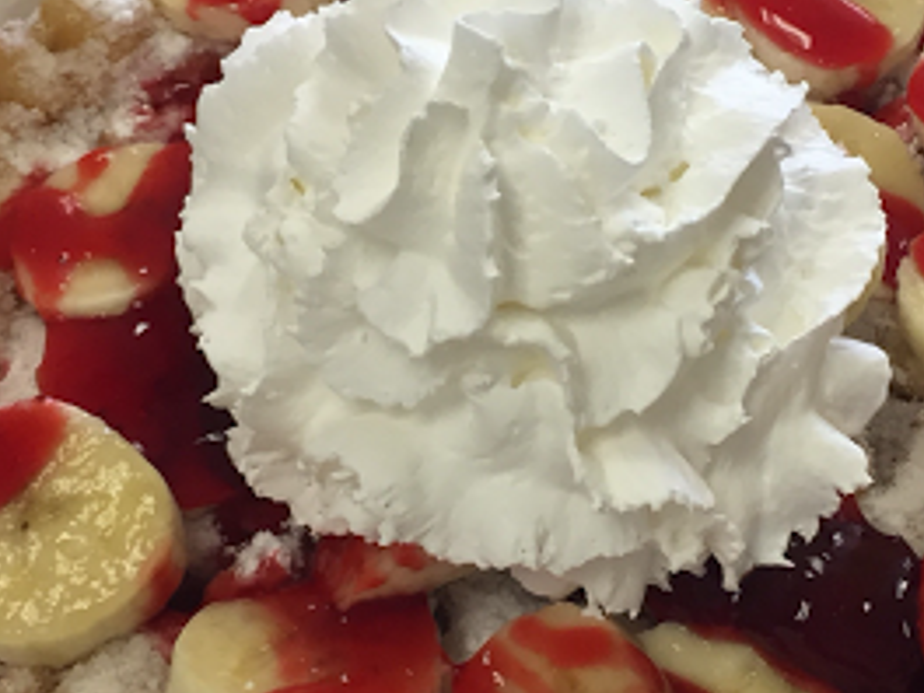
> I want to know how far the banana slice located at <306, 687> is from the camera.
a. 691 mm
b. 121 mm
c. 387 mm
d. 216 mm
d
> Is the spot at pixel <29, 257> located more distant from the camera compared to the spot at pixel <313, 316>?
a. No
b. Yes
b
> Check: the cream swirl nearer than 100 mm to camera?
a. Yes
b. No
b
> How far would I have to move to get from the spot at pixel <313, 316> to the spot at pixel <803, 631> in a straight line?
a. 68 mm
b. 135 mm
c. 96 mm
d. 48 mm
a
